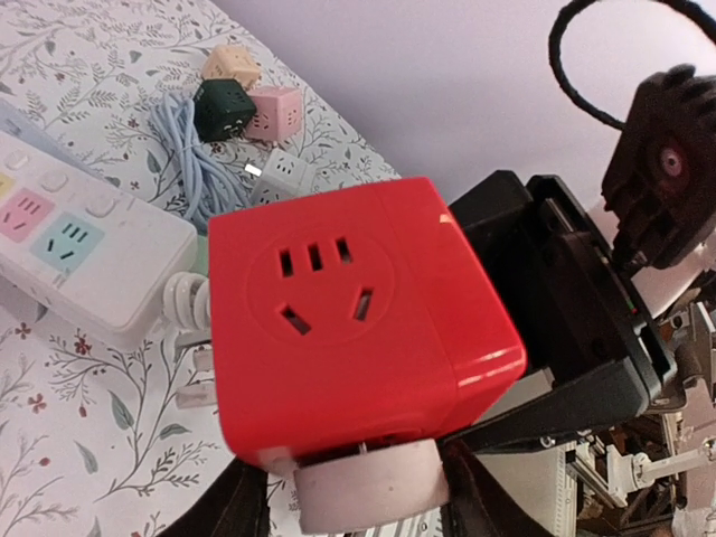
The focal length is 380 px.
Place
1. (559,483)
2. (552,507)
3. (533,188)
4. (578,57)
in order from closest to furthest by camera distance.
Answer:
(533,188), (578,57), (552,507), (559,483)

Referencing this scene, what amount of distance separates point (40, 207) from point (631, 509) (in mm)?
3585

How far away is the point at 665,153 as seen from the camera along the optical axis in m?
0.070

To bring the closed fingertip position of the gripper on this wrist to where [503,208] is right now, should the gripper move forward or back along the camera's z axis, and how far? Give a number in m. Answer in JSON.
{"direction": "forward", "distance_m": 0.039}

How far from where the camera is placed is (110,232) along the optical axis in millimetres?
176

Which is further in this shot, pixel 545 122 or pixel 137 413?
pixel 545 122

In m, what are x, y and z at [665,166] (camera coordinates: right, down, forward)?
(0.078, -0.024, 0.072)

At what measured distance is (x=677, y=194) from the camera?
71mm

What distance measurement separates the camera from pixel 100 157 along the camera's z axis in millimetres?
312

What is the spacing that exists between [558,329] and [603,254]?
0.111 feet

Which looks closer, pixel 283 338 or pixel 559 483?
pixel 283 338

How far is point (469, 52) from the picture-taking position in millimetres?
584

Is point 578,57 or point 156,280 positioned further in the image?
point 578,57

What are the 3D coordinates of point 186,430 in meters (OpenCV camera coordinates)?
(-0.134, 0.133, 0.263)

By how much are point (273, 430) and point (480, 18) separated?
0.696 meters

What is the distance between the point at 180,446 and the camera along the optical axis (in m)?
0.253

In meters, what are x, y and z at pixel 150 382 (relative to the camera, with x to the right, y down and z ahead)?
(-0.161, 0.094, 0.262)

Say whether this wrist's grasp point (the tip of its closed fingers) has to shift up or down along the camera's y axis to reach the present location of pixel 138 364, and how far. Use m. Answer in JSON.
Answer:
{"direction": "down", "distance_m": 0.027}

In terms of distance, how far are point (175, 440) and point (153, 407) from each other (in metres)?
0.030

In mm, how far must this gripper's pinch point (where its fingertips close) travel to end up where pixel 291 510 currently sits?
259

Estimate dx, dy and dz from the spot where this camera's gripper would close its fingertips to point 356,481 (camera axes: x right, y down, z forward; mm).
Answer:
(0, -11, -27)

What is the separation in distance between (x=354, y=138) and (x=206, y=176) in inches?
13.90

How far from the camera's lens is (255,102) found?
0.432 m

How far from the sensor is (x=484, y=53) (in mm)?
576

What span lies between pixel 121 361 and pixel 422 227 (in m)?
0.273

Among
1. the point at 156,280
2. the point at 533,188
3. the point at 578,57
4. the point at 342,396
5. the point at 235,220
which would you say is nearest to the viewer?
the point at 342,396

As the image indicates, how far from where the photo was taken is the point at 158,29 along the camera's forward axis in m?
0.448
